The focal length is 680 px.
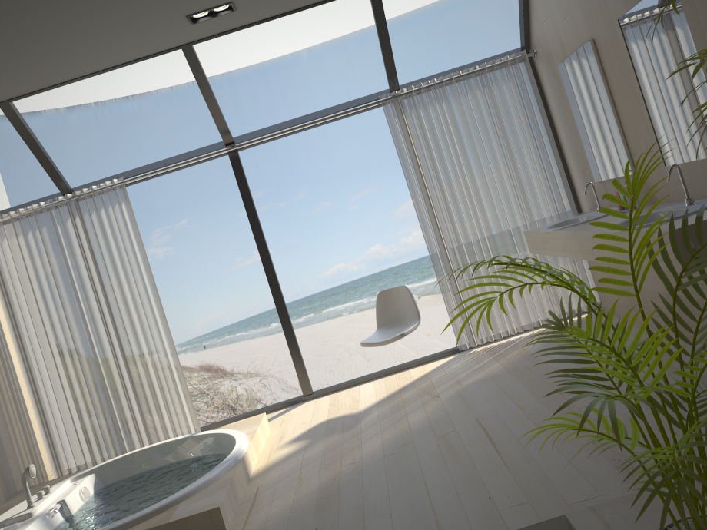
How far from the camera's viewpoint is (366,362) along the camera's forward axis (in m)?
15.8

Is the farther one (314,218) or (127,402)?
(314,218)

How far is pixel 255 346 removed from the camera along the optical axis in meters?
15.5

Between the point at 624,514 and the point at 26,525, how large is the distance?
327 centimetres

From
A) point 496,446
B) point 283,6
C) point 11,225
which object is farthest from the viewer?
point 11,225

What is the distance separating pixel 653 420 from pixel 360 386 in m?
2.67

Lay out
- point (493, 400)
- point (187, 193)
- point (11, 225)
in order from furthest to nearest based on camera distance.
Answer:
1. point (187, 193)
2. point (11, 225)
3. point (493, 400)

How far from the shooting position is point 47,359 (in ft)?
17.4

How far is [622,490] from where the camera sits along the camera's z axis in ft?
8.08

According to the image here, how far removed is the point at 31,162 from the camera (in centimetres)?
1376

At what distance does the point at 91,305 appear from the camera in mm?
5271

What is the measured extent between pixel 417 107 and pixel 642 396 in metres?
3.93

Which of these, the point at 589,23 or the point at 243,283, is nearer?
the point at 589,23

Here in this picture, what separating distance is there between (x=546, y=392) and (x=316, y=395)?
2.15 m

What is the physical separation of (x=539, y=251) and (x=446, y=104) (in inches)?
53.0

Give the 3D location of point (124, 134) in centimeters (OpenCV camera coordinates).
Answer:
(-504, -288, 1478)

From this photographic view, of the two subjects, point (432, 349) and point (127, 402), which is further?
point (432, 349)

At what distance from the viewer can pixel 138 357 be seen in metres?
5.32

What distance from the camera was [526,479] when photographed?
2.79 meters

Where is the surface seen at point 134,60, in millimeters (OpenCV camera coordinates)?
(-1520, -1423, 4645)

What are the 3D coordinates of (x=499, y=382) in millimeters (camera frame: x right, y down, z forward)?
(904, 721, 4260)

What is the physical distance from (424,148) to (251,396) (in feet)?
36.8

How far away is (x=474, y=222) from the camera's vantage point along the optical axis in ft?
17.3
